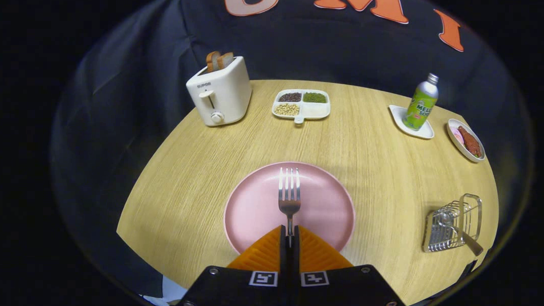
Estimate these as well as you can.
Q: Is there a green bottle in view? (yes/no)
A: yes
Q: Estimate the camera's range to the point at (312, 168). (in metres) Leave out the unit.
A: 0.278
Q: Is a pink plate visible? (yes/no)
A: yes
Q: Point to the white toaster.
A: (220, 93)
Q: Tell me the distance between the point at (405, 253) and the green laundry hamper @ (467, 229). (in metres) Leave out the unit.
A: not in frame
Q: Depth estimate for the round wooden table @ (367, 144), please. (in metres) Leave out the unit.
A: 0.326
